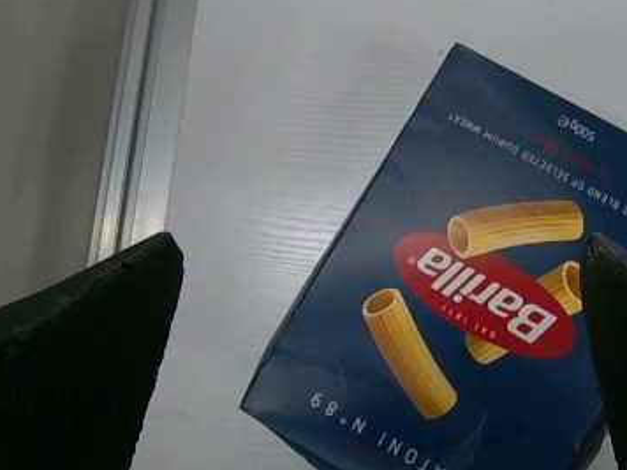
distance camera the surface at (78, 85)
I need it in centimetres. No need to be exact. Looks like 43 centimetres.
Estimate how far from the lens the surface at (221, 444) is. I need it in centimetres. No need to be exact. Its depth is about 39 centimetres.
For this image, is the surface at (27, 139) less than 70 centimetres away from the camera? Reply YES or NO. YES
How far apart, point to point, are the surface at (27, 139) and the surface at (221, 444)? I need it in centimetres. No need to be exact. My estimate is 21 centimetres.
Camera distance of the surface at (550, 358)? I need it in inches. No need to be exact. Looks like 12 inches.
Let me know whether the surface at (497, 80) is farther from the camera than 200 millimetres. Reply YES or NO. YES
